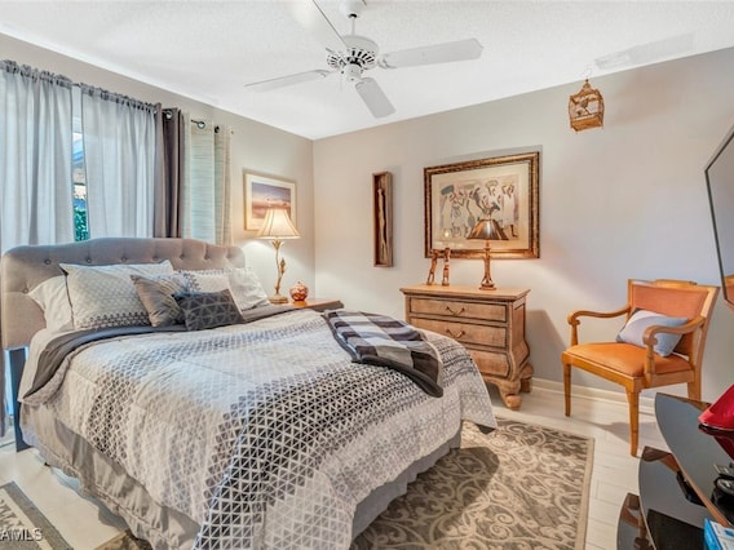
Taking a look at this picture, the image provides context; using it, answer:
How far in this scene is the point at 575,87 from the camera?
3088 millimetres

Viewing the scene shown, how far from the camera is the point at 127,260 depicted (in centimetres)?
281

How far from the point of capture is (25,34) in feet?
7.90

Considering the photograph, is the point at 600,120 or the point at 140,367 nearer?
the point at 140,367

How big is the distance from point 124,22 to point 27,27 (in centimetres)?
61

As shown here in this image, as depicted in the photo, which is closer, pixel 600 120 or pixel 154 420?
pixel 154 420

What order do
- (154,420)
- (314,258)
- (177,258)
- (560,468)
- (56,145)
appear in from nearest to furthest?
1. (154,420)
2. (560,468)
3. (56,145)
4. (177,258)
5. (314,258)

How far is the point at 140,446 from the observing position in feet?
4.73

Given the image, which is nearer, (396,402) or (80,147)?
(396,402)

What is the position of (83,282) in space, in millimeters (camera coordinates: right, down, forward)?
(-1649, 41, 2313)

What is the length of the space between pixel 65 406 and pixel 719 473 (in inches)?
98.8

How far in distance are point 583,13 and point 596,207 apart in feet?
4.56

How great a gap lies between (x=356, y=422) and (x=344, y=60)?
1803 millimetres

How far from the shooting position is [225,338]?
205 centimetres

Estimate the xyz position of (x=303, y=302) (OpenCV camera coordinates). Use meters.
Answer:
(-0.59, 0.26, 3.68)

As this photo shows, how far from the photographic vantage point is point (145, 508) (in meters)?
1.49

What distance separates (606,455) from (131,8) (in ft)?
11.9

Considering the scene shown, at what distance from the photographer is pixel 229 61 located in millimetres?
2721

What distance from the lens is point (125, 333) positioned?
2113 mm

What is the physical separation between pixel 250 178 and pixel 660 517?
147 inches

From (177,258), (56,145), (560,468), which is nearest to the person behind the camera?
(560,468)

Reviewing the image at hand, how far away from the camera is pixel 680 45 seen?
2549mm

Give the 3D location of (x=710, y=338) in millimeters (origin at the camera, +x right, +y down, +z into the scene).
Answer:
(2341, 436, 2713)
